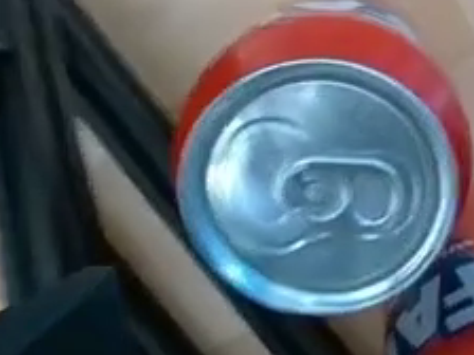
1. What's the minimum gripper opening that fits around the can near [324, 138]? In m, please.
0.061
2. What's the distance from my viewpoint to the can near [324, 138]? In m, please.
0.132
